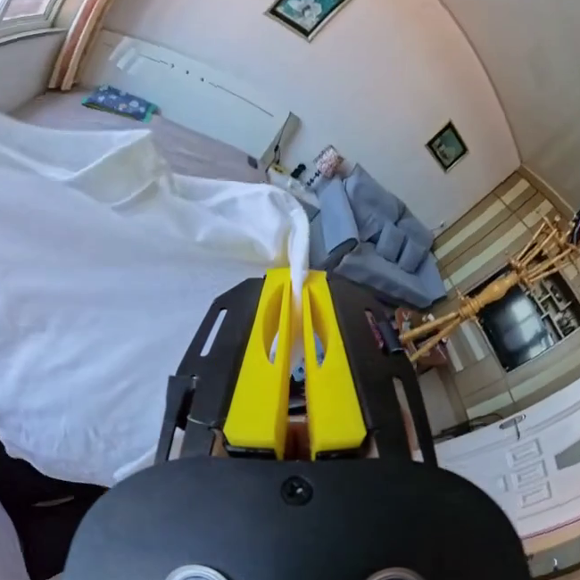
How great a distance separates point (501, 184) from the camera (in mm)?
2935

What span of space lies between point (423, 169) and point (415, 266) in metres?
1.32

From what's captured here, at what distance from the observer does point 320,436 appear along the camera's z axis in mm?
58

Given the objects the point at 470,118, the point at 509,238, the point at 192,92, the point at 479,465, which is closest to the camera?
the point at 479,465

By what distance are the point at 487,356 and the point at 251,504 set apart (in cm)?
381.3

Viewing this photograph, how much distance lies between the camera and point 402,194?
3.01 metres

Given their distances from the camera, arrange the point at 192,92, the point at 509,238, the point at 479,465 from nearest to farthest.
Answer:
the point at 479,465 → the point at 192,92 → the point at 509,238

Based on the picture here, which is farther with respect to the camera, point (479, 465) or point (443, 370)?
point (443, 370)

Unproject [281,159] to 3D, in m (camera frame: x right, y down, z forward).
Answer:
(-0.101, -1.380, 2.454)

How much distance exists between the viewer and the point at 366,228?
2.74 meters

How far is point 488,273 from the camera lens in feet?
9.45

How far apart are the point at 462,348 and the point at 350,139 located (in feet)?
10.14

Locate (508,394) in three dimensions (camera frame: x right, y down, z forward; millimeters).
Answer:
(2779, 1307, 2251)

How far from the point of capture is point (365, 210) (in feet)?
8.75

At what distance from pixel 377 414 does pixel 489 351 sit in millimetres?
3779

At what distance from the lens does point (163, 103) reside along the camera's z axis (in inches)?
68.16

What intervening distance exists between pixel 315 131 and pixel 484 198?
3.00m

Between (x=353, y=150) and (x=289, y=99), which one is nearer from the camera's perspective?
(x=289, y=99)

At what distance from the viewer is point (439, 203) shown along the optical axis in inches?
125.77

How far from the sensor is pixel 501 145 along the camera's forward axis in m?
2.44

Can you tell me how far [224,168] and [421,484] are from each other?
201.1 centimetres

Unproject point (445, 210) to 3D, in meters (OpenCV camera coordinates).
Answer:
(2.381, -1.263, 3.304)

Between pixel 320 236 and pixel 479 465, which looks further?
pixel 320 236
